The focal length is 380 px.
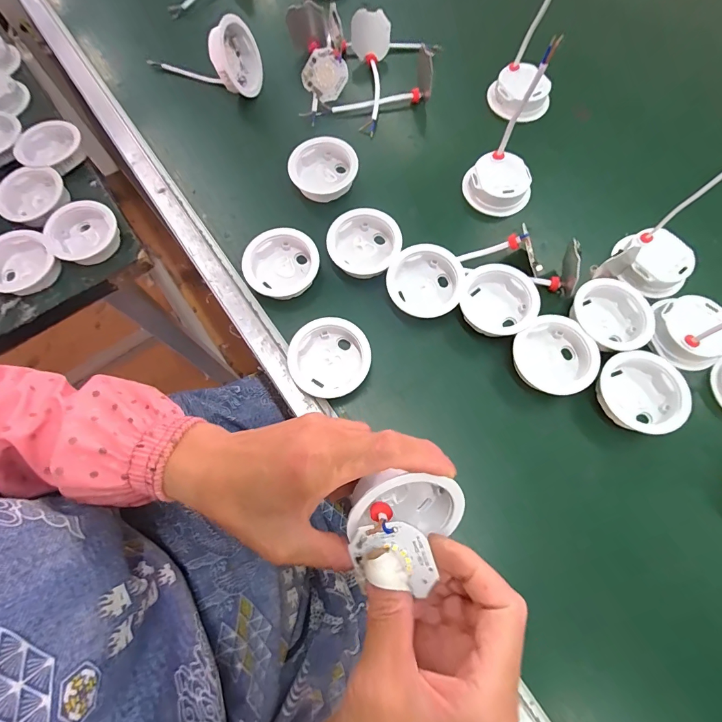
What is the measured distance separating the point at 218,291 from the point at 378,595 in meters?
0.298

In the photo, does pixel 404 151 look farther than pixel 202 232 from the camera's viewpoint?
Yes

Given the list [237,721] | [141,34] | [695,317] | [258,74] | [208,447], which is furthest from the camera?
[141,34]

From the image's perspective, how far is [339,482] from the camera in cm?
20.3

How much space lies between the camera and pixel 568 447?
33.5 centimetres

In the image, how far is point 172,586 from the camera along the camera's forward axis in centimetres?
27.5

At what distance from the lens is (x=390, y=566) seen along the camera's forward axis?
20.2 centimetres

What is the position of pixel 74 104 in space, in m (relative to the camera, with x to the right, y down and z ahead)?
(-0.487, -0.435, 0.639)

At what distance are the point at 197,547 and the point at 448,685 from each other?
0.265 m

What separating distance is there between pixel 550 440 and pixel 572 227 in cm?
34.2

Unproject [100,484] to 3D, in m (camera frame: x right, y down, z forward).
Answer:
(-0.159, 0.076, 0.230)

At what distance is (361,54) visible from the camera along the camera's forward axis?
47.9cm

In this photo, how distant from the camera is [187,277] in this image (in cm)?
116.7

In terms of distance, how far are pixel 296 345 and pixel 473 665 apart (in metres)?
0.253

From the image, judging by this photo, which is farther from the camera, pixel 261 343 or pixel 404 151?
pixel 404 151

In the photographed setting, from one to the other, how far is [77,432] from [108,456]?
23 millimetres

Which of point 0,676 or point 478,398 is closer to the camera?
point 0,676

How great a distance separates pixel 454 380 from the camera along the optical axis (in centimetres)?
35.6

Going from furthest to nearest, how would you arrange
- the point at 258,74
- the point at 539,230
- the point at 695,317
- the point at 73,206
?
the point at 539,230 → the point at 258,74 → the point at 73,206 → the point at 695,317

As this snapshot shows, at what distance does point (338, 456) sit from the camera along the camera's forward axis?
0.199 m

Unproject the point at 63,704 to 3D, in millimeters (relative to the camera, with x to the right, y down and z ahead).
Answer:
(-135, 156, 171)

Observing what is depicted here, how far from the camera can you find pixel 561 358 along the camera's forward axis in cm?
35.6

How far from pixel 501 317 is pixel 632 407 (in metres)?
0.139
